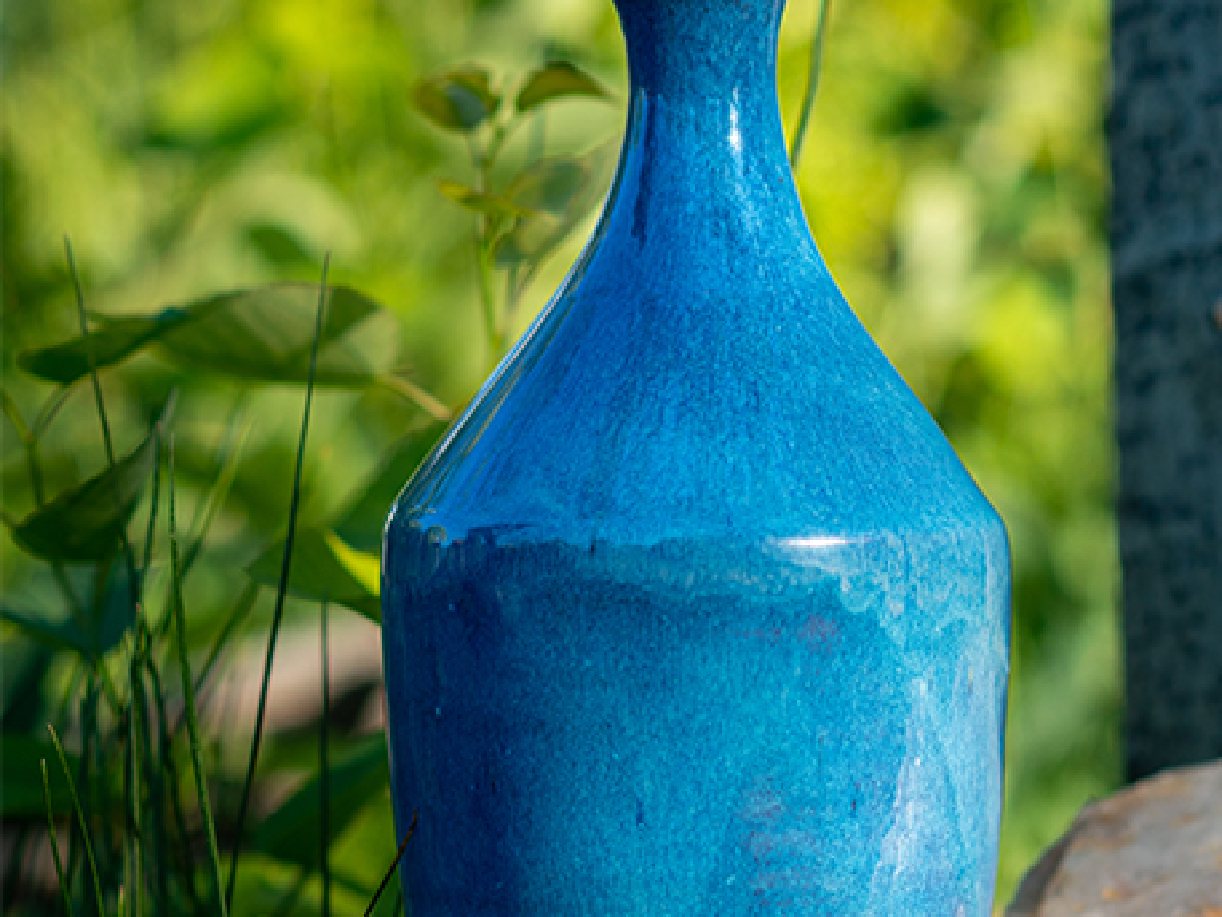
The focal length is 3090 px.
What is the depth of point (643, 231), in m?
0.524
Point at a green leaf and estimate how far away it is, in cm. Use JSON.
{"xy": [241, 338], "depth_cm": 59.7}
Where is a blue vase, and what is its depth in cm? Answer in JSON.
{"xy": [696, 835], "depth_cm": 48.8}
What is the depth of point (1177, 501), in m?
0.662
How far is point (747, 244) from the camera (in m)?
0.524
